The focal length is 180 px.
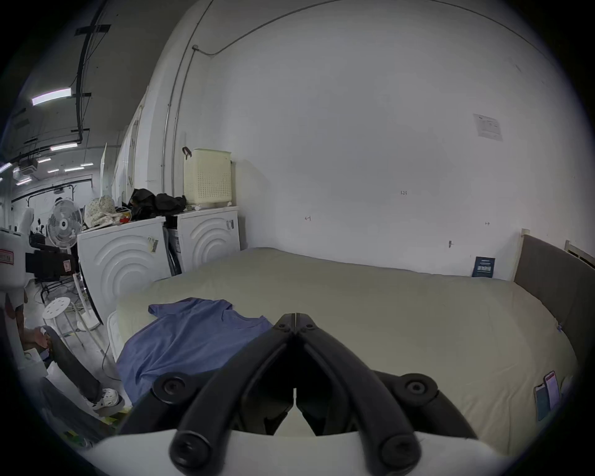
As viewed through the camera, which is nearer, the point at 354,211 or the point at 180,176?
the point at 354,211

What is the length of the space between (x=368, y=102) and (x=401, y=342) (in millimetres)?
1289

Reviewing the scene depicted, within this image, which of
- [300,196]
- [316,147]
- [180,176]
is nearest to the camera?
[316,147]

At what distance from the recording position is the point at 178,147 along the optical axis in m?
1.51

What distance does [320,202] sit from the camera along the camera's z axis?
117.8 centimetres

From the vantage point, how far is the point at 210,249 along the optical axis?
118.2 centimetres

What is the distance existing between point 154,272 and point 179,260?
8.34 inches

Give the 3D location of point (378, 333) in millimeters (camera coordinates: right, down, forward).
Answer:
(249, 295, 457)

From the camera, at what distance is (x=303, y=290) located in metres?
0.75

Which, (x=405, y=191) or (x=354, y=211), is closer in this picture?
(x=405, y=191)

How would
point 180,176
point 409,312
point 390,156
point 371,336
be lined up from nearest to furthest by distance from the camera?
point 371,336, point 409,312, point 390,156, point 180,176

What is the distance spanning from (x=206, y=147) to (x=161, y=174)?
1.926ft

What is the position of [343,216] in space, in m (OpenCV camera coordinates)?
(0.301, -0.145, 1.123)

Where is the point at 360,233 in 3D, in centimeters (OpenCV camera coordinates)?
(40.3, -3.3, 108.8)

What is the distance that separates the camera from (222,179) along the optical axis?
136.3 centimetres

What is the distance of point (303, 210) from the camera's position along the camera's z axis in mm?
1251

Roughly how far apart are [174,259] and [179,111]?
1.75 metres

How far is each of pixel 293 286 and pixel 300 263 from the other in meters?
0.32

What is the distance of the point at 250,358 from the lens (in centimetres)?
6.3

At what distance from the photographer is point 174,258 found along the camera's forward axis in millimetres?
991

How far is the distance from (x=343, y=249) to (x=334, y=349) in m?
1.13

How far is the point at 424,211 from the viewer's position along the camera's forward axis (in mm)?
868

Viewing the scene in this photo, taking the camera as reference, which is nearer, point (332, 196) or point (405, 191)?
point (405, 191)
